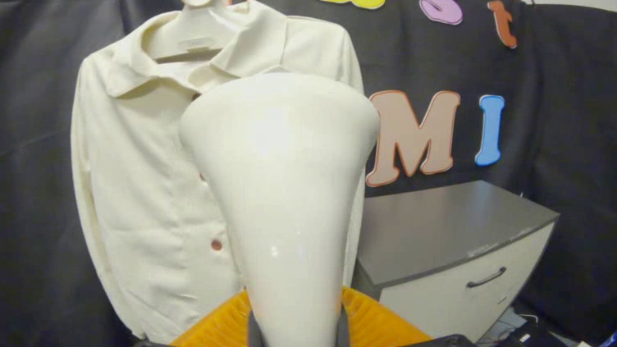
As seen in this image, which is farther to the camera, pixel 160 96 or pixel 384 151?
pixel 384 151

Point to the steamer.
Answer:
[285,198]

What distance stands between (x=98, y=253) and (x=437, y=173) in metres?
0.924

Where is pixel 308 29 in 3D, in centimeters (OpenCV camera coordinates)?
(0.2, -22.1, 31.0)

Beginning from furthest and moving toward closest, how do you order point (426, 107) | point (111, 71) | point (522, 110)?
1. point (522, 110)
2. point (426, 107)
3. point (111, 71)

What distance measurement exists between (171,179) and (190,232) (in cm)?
8.1

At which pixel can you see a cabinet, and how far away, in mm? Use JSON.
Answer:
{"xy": [451, 257], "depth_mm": 371}

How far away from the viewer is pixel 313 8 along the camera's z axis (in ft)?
1.895

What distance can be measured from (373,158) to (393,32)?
42.9 cm

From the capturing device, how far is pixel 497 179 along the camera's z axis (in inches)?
35.44

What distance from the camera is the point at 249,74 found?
0.934ft

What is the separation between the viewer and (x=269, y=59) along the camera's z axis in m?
0.290

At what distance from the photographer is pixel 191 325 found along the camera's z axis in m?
0.325

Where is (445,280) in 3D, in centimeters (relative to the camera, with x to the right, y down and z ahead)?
(22.5, 19.7, 36.4)

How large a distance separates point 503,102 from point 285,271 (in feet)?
3.581

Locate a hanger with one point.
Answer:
(196, 28)

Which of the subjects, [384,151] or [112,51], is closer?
[112,51]

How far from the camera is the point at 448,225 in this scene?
18.85 inches

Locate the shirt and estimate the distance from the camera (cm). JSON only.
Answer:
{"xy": [139, 182], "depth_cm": 29.5}

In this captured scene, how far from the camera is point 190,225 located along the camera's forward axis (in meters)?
0.311

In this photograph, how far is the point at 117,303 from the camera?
0.333m
